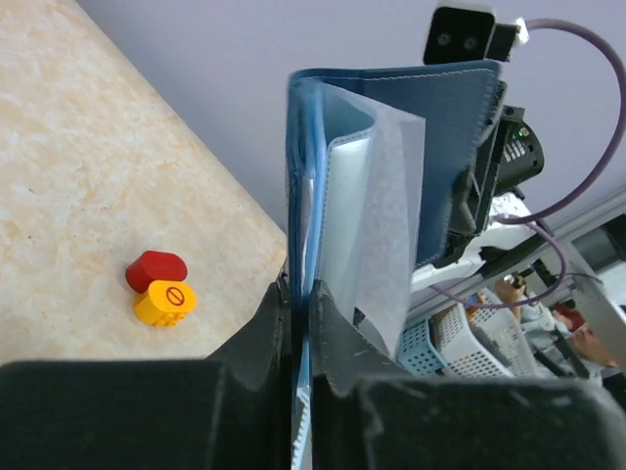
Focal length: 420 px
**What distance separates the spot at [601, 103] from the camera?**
Its depth is about 69.5 cm.

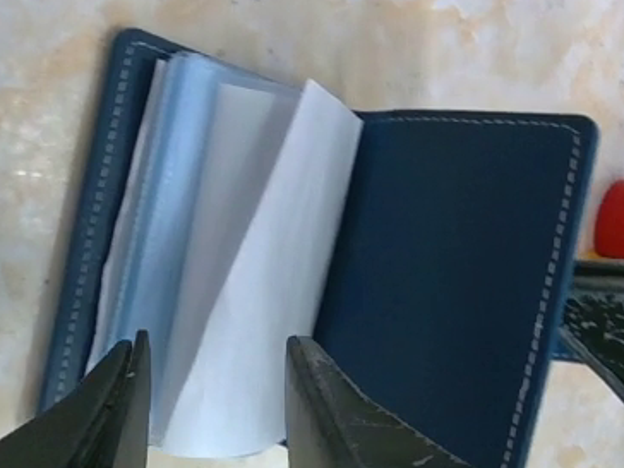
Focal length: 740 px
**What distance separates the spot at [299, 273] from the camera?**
Its depth is about 19.1 cm.

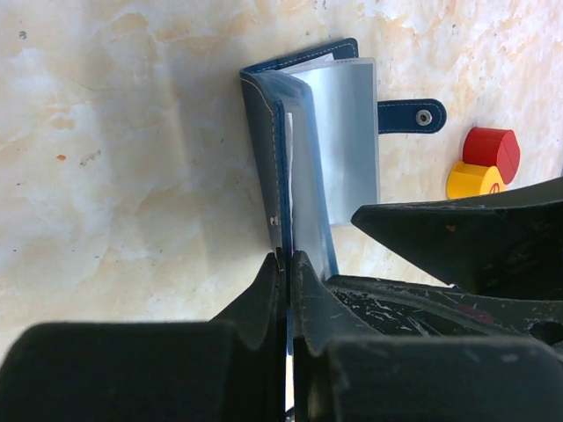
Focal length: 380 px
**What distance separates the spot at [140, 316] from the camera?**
Its depth is about 17.8 cm.

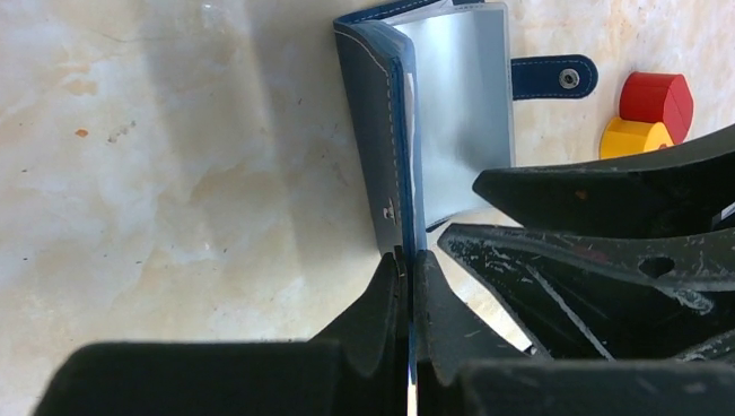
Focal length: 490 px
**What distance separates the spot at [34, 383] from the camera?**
Its depth is about 15.1 cm.

